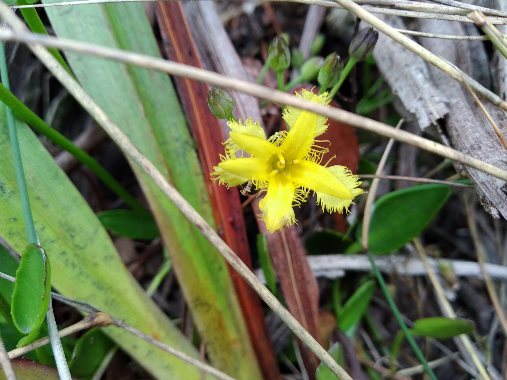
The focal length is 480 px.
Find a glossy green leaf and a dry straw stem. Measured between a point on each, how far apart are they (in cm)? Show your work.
Glossy green leaf: at (31, 293), depth ≈ 8.2 cm
Dry straw stem: at (374, 191), depth ≈ 11.1 cm
Offset across the image ≈ 6.9 cm
Depth offset = 11.1 - 8.2 = 2.9 cm
Straight-line distance = √(offset across the image² + depth offset²) = √(6.9² + 2.9²) = 7.5 cm
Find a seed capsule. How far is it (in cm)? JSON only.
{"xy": [279, 55], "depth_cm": 10.0}
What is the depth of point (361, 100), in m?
0.129
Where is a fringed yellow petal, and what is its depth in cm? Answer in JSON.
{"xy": [303, 127], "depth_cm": 8.8}
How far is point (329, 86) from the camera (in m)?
0.097
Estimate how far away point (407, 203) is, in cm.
11.0
